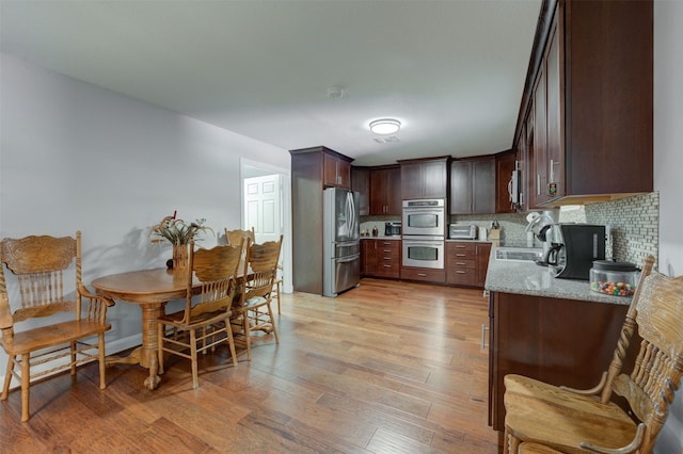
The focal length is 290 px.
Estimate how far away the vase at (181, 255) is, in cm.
271.3
